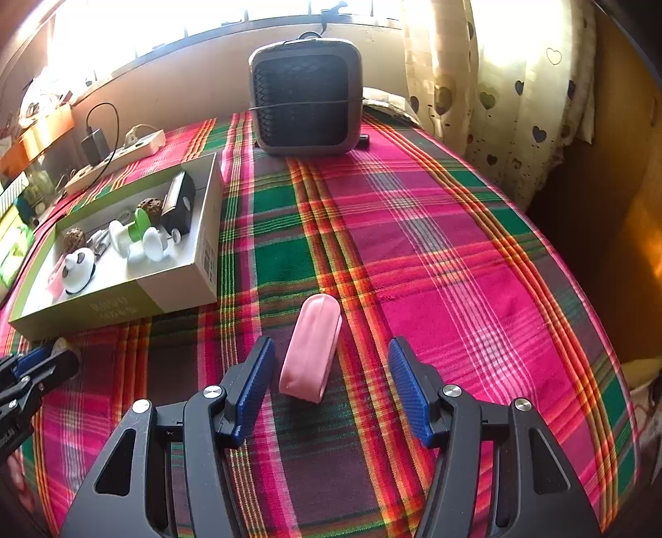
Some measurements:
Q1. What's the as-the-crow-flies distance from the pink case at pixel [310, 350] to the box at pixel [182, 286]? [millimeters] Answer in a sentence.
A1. Going straight from the pink case at pixel [310, 350] to the box at pixel [182, 286] covers 78 millimeters.

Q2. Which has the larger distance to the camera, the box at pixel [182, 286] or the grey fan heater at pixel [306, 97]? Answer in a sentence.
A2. Comparing the grey fan heater at pixel [306, 97] and the box at pixel [182, 286], the more distant object is the grey fan heater.

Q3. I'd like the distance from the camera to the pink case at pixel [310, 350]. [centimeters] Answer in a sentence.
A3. In camera coordinates, the pink case at pixel [310, 350] has a depth of 10.5 centimeters.

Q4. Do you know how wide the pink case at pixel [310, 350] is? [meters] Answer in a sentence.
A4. Edge to edge, the pink case at pixel [310, 350] spans 0.020 meters.

